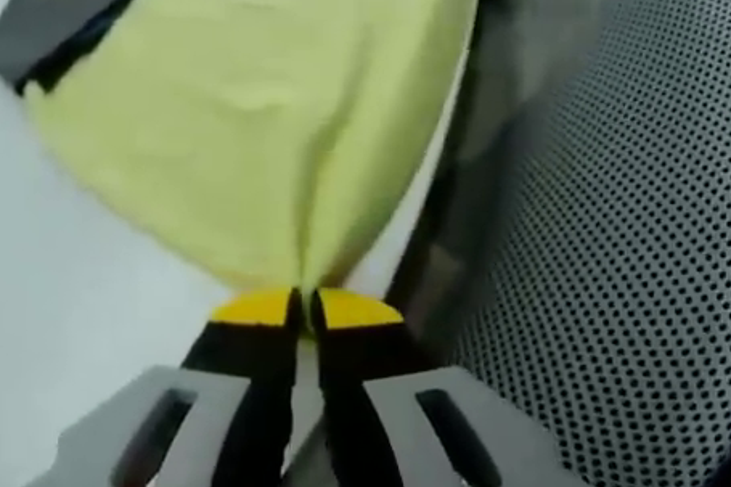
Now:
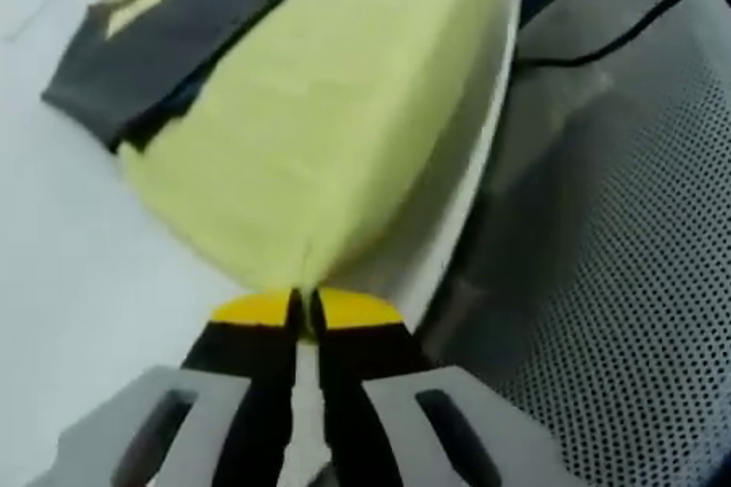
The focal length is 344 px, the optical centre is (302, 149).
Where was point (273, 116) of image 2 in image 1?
[183, 40]
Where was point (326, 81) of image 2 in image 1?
[245, 2]
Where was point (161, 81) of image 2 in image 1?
[75, 21]
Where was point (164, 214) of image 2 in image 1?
[61, 155]
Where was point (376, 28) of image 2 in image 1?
out of view
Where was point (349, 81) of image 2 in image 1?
[270, 0]
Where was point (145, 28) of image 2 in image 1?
out of view
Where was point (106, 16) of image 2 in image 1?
out of view
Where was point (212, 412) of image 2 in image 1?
on the gripper
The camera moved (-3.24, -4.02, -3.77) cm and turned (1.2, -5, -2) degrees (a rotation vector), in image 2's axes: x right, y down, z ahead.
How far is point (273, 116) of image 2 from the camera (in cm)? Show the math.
Same point in image 1: (183, 40)
Lens distortion: too large to triangulate
Depth by eye ≈ 23.1 cm
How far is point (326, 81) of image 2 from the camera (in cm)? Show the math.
Same point in image 1: (245, 2)
Lens distortion: too large to triangulate
Depth by eye ≈ 24.1 cm
